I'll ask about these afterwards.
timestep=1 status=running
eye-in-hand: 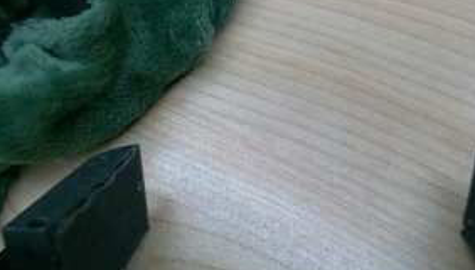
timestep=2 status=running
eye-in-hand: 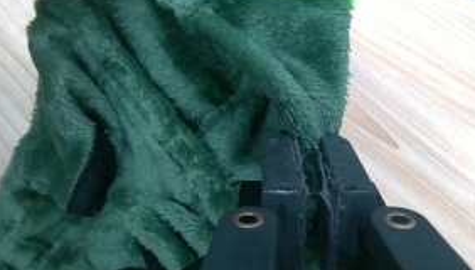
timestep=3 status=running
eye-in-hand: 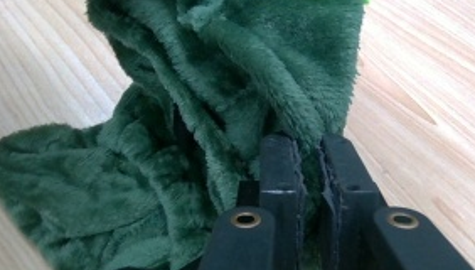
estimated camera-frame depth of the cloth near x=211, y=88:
0.13 meters
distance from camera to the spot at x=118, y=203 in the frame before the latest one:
0.14 meters
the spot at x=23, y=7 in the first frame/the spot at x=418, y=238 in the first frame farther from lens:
the spot at x=23, y=7 in the first frame
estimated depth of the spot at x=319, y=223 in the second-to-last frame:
0.09 meters
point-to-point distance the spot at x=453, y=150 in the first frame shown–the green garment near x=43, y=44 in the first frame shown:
0.12 meters
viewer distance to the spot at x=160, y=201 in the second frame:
0.12 meters
